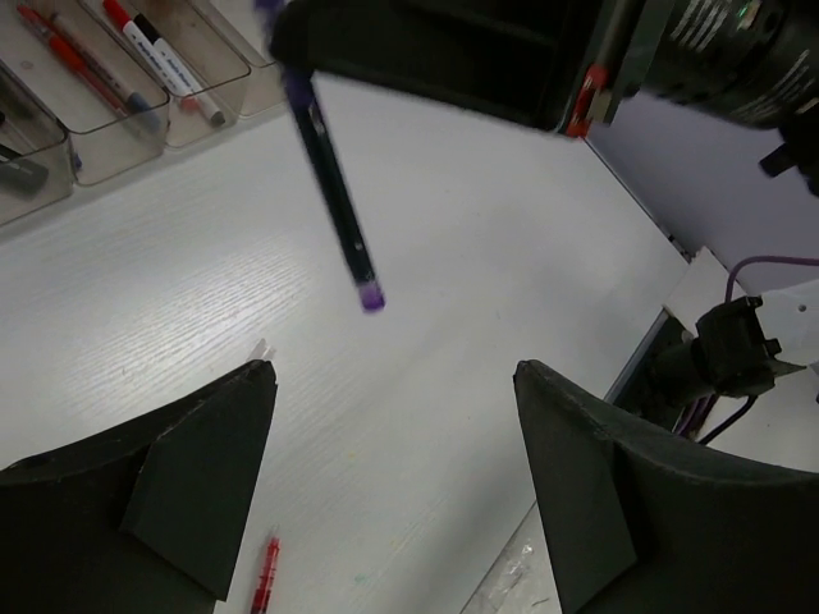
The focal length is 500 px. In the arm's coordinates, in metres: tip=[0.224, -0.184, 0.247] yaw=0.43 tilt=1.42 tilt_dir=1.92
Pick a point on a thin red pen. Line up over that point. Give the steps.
Thin red pen: at (271, 557)
Going straight down, the gripper lands at: (251, 494)
Gap right in the image ≈ 0.018 m
Gap up in the image ≈ -0.039 m
Image right, in the arm's axes = (cos(yaw), sin(yaw)) = (cos(0.43), sin(0.43)) = (0.909, 0.417)
Image up, in the arm's axes = (-sin(yaw), cos(yaw)) = (-0.417, 0.909)
Move = gap right × image right + gap up × image up = 0.018 × (0.909, 0.417) + (-0.039) × (-0.417, 0.909) = (0.033, -0.028) m
Target = tip + move = (0.224, -0.184) + (0.033, -0.028) = (0.257, -0.212) m
Length of the move = √(0.033² + (-0.028)²) = 0.043 m
Lined up before the move (within 0.02 m)? 0.043 ≥ 0.02, so no
